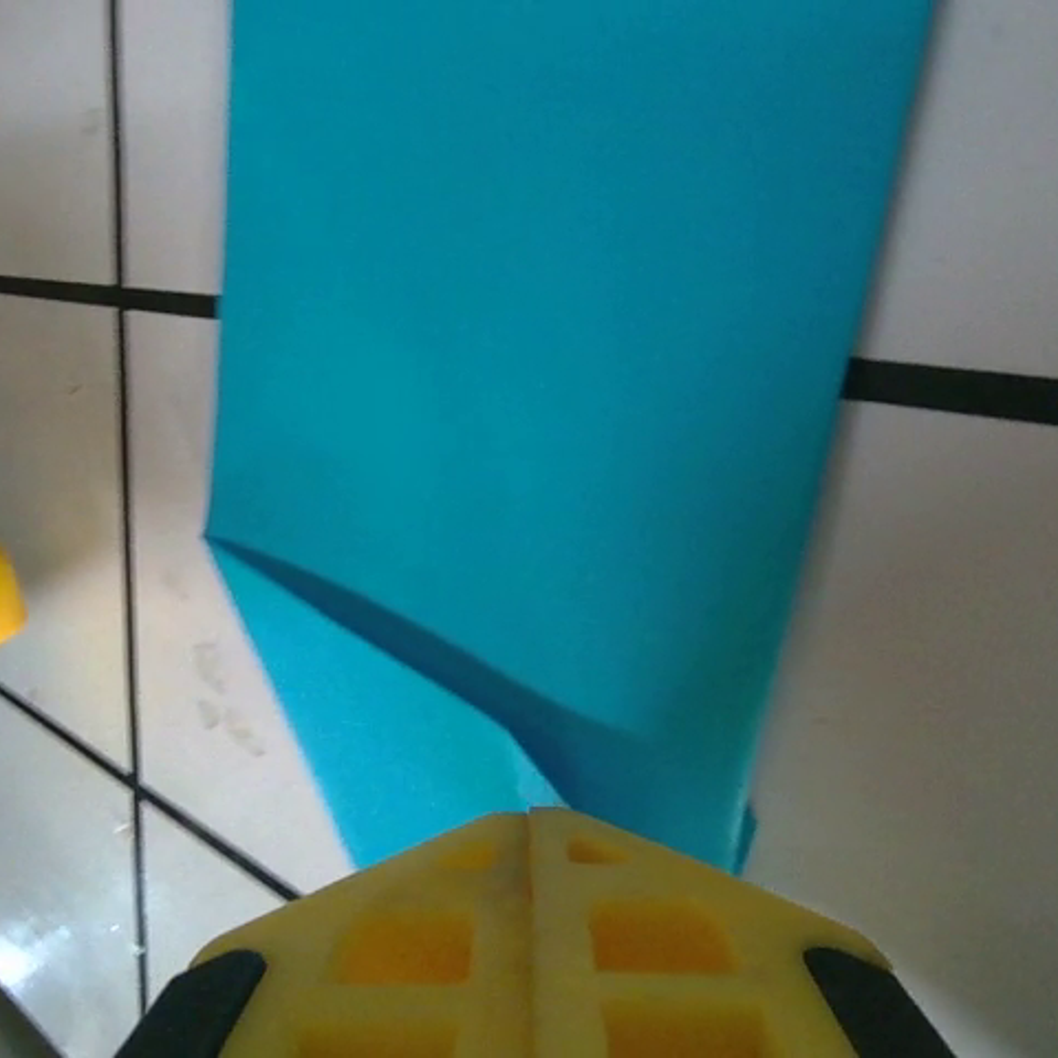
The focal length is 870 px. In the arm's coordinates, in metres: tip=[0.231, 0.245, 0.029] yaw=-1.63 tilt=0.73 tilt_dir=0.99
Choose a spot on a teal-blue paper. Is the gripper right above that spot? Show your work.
Teal-blue paper: pixel (549, 252)
Going straight down, the gripper lands at: (613, 803)
Gap right in the image ≈ -0.006 m
Gap up in the image ≈ 0.066 m
Image right, in the arm's axes = (cos(yaw), sin(yaw)) = (cos(-1.63), sin(-1.63)) = (-0.059, -0.998)
Image up, in the arm's axes = (-sin(yaw), cos(yaw)) = (0.998, -0.059)
Move = gap right × image right + gap up × image up = -0.006 × (-0.059, -0.998) + 0.066 × (0.998, -0.059) = (0.066, 0.002) m
Target = tip + move = (0.231, 0.245) + (0.066, 0.002) = (0.297, 0.247) m
Length of the move = √(0.066² + 0.002²) = 0.066 m
Lined up (within 0.02 m)? 0.066 ≥ 0.02, so no
